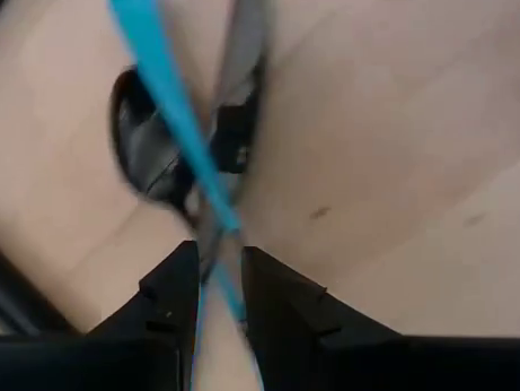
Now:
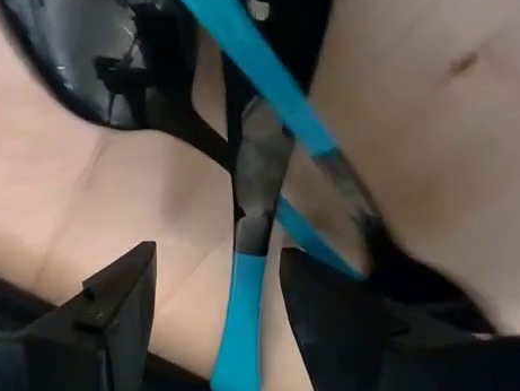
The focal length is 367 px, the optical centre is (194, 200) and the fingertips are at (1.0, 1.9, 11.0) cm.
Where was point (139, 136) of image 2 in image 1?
[159, 207]
